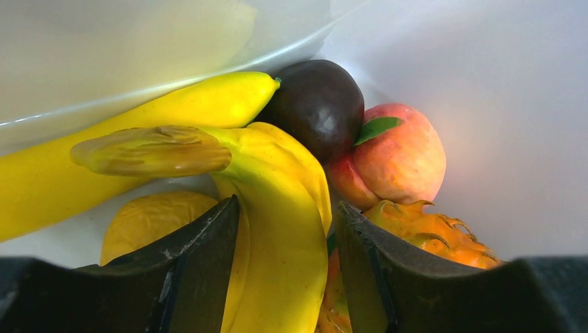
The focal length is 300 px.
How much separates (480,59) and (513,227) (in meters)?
0.095

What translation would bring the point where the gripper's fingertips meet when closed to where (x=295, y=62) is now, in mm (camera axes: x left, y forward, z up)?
(-6, 22, 80)

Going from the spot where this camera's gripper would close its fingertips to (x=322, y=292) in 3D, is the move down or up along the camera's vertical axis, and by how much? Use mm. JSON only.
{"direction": "down", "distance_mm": 36}

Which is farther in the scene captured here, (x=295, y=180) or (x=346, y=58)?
(x=346, y=58)

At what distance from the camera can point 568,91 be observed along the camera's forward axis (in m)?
0.137

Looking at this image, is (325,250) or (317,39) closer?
(325,250)

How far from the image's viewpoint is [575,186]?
0.145 metres

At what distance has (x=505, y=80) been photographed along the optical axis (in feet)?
0.495

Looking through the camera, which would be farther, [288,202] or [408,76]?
[408,76]

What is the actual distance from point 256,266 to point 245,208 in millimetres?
27

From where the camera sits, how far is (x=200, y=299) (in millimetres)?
91

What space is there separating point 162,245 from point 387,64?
0.535ft

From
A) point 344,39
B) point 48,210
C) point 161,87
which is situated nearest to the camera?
point 48,210

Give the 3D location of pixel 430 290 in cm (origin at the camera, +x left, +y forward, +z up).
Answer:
(-2.3, 4.8, -2.0)

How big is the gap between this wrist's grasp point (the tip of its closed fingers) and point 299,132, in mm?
42

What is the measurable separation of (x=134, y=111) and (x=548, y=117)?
0.650ft

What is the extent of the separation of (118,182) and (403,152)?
0.143 metres

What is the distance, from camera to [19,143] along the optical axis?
0.126m

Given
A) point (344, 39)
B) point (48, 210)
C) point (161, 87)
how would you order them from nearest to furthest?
point (48, 210)
point (161, 87)
point (344, 39)

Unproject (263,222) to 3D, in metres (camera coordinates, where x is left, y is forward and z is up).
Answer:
(0.011, 0.133, -0.023)

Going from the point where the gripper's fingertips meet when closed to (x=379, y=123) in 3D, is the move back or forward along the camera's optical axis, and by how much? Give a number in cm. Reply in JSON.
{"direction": "forward", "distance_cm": 2.5}

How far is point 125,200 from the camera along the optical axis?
157mm

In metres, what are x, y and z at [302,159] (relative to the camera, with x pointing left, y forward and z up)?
(-0.007, 0.142, 0.005)

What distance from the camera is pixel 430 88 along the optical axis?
0.178 metres

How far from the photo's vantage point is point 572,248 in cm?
15.1

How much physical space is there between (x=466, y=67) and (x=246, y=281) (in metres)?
0.158

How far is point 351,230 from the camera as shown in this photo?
109 mm
